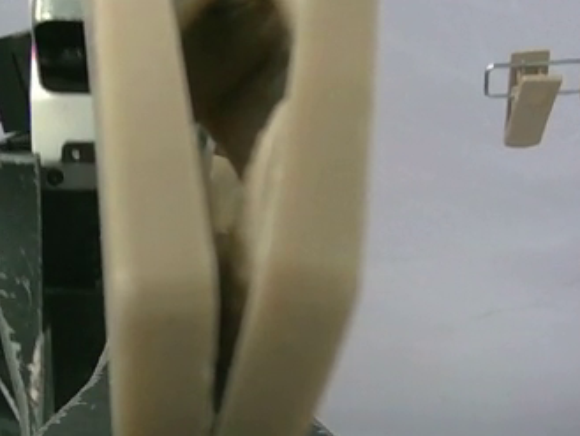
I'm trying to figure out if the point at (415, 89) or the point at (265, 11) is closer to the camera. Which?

The point at (265, 11)

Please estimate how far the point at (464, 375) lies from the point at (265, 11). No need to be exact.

81 cm

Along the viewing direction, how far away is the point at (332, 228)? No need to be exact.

6 cm

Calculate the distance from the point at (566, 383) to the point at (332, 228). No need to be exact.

85 cm

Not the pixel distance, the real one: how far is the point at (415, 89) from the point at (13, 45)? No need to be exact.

46 cm

